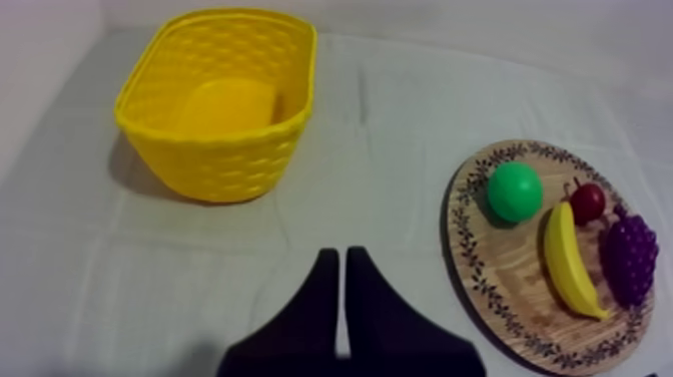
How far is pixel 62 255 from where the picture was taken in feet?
1.115

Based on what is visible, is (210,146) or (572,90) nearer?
(210,146)

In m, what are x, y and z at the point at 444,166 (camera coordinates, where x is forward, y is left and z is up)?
(0.472, -0.135, 0.030)

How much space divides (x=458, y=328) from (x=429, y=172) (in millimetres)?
194

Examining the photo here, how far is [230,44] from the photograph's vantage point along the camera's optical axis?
1.546 ft

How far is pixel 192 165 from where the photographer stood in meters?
0.334

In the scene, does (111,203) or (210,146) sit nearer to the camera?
(210,146)

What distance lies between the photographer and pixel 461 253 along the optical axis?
0.389 metres

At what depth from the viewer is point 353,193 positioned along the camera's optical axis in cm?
43.4

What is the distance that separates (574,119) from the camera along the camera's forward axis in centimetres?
57.4

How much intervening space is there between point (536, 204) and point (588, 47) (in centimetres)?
46.1

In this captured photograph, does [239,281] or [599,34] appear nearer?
[239,281]

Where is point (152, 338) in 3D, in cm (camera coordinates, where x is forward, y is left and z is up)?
(31.0, 16.9, -13.6)

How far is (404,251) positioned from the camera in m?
0.397

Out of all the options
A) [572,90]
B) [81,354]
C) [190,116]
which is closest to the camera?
[81,354]

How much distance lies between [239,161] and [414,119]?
0.899 ft

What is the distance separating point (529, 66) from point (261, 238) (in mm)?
587

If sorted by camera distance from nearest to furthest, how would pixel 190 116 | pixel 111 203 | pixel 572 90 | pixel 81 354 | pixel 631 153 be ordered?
pixel 81 354 → pixel 111 203 → pixel 190 116 → pixel 631 153 → pixel 572 90

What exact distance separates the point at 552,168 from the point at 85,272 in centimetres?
59.4

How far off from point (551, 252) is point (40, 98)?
72.7 cm

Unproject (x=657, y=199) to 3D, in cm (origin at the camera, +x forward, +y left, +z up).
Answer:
(49.9, -55.6, -1.4)

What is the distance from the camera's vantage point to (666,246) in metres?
0.442

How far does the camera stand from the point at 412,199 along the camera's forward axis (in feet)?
1.441
